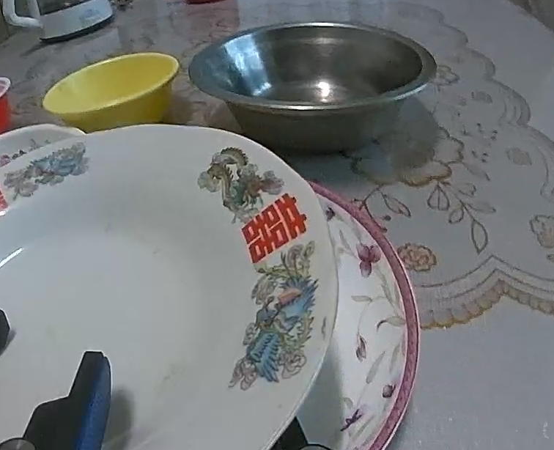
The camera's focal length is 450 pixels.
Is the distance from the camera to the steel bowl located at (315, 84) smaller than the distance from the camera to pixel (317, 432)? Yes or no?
no
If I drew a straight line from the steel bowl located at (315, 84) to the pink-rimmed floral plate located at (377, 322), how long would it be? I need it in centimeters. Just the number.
24.2
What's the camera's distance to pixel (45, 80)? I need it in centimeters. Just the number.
49.0
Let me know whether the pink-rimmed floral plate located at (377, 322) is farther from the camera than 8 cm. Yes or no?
yes
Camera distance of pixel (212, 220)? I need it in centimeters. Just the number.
16.0
